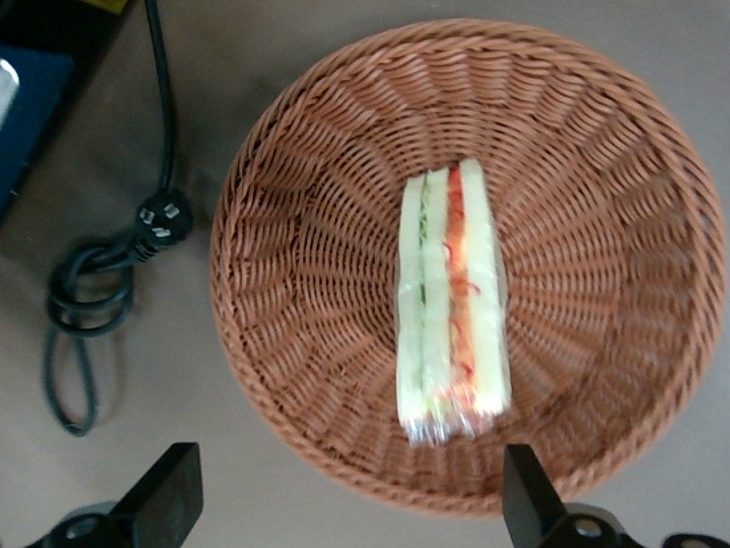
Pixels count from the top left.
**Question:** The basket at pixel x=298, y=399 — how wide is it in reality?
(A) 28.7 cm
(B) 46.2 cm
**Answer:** (A)

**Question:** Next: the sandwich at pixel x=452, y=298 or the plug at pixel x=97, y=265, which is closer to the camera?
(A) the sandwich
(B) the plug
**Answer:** (A)

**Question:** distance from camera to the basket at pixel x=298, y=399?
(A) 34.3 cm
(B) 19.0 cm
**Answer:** (A)

